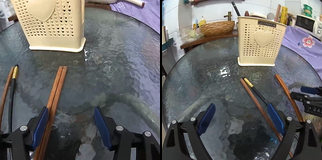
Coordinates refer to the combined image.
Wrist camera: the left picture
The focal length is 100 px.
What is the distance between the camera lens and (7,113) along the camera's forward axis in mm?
126

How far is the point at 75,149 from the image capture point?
0.102 m

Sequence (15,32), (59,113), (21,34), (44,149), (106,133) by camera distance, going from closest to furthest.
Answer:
1. (106,133)
2. (44,149)
3. (59,113)
4. (21,34)
5. (15,32)

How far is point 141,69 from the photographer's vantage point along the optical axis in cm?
17.9

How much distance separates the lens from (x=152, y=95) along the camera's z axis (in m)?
0.144

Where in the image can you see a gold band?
(15, 72)

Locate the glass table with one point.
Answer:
(129, 61)

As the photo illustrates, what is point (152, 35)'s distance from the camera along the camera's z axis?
11.12 inches

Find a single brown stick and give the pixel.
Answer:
(5, 94)

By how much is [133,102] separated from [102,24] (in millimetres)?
274

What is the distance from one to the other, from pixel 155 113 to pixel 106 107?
3.45 inches

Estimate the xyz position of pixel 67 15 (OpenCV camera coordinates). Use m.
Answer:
(-0.018, -0.108, 0.143)

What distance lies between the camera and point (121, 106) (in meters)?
0.135

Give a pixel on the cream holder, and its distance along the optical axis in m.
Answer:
(49,16), 0.148 m

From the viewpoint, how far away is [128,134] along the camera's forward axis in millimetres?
68

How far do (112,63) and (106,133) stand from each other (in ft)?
0.460

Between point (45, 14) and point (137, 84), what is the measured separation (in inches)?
7.86

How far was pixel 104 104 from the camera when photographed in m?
0.138

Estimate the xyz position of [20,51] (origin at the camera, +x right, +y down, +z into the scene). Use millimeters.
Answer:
(-154, -76, 225)

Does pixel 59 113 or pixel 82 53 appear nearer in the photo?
pixel 59 113

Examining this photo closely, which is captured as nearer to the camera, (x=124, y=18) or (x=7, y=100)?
(x=7, y=100)
